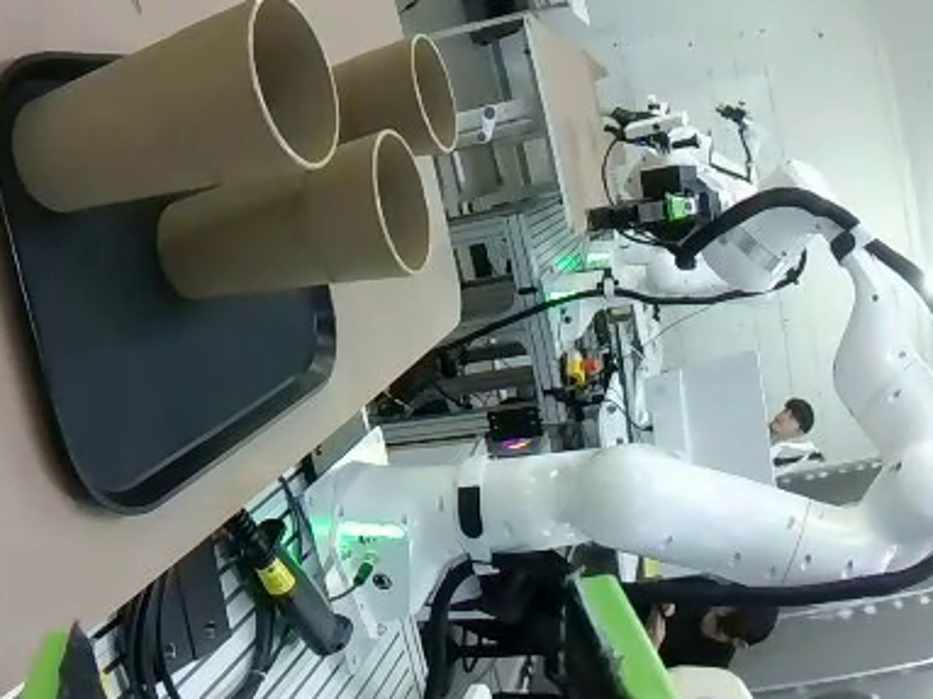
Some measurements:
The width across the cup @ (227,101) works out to 7.2 cm.
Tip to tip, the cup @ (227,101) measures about 16.8 cm.
